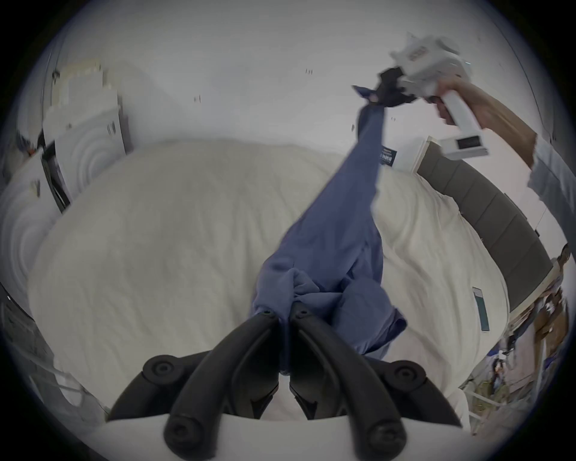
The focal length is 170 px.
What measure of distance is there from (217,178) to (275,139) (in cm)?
59.9

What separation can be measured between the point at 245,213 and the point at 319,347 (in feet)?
1.240

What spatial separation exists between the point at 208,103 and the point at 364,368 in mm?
1197

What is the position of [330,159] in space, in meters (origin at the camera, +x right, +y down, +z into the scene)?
(0.218, -0.369, 0.814)

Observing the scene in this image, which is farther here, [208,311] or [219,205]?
[219,205]

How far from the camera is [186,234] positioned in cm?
33.6

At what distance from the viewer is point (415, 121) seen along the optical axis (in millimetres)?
813

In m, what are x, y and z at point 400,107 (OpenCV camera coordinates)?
(0.750, -0.822, 0.770)

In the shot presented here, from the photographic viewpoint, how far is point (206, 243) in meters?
0.328

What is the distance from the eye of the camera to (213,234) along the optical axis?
348 millimetres

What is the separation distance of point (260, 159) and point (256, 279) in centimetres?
54.4

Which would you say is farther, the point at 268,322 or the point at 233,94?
the point at 233,94

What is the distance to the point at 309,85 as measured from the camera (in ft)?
2.404

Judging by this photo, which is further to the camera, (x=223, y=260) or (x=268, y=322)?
(x=223, y=260)

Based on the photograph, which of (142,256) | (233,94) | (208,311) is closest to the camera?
(208,311)

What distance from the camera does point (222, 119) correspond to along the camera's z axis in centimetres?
83.6

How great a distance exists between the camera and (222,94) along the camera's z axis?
0.732 metres

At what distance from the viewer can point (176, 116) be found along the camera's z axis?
2.538ft

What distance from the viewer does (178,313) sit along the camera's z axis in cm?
22.0

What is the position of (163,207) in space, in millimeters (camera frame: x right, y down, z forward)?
(-343, -64, 382)

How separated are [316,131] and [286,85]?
34.1 centimetres

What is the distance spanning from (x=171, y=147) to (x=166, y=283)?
830mm

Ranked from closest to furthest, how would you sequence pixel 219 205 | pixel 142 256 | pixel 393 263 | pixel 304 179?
pixel 142 256 → pixel 393 263 → pixel 219 205 → pixel 304 179
